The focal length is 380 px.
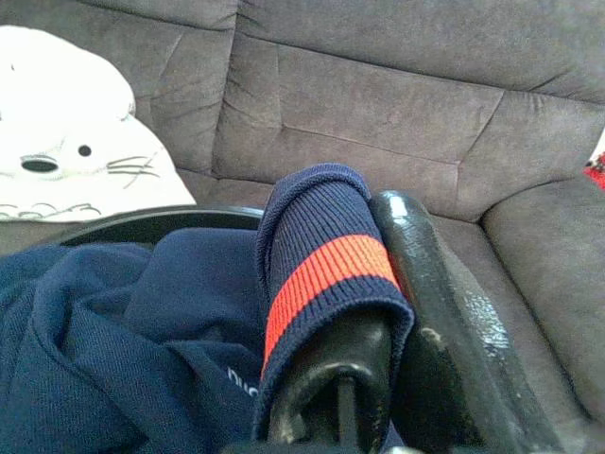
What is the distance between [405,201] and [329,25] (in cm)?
86.2

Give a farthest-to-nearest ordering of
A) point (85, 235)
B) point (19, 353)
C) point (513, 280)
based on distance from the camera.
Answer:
point (513, 280) > point (85, 235) > point (19, 353)

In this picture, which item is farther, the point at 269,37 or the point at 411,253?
the point at 269,37

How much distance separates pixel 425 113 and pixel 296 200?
0.864 meters

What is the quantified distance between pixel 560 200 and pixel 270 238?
37.80 inches

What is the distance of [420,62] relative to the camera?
2.777 ft

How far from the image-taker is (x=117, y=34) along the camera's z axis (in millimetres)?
835

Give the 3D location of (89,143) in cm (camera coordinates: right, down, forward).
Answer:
(-33.7, -12.7, 59.9)

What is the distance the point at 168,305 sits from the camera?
0.131 metres

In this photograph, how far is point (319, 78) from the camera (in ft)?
2.794

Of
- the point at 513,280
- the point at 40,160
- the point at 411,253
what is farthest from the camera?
the point at 513,280

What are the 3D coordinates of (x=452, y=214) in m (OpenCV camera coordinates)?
(0.358, -0.024, 0.917)

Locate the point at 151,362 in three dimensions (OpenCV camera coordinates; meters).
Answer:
(-0.043, 0.039, 0.108)

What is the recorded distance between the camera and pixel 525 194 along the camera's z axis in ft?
2.929

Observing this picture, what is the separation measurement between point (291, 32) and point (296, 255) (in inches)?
34.80

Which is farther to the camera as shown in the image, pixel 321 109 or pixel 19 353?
pixel 321 109

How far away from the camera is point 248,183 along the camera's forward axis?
889mm

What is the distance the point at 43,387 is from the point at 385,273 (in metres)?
0.097

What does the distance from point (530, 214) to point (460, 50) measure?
39.1 centimetres

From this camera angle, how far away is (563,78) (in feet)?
2.758

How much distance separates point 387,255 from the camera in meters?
0.066

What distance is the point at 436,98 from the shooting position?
859mm

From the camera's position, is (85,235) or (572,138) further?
(572,138)
